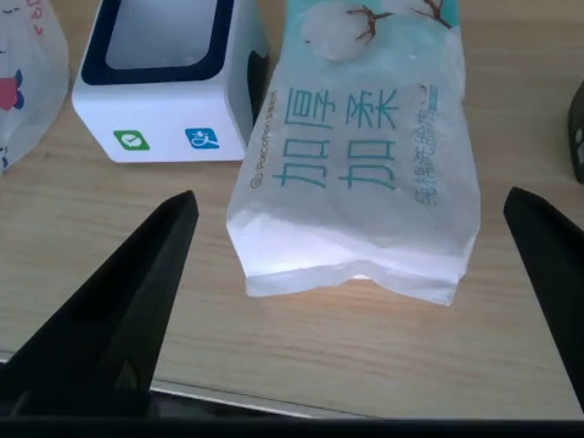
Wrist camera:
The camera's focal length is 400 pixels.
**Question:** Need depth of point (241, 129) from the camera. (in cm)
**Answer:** 24.2

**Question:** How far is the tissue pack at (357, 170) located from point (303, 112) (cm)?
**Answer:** 4.2

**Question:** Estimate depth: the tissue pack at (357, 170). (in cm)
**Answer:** 17.3

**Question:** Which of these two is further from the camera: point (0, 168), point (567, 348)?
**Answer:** point (0, 168)

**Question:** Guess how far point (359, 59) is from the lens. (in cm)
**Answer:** 20.1

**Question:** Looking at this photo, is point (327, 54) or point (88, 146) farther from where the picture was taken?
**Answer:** point (88, 146)

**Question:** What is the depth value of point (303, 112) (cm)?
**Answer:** 19.0

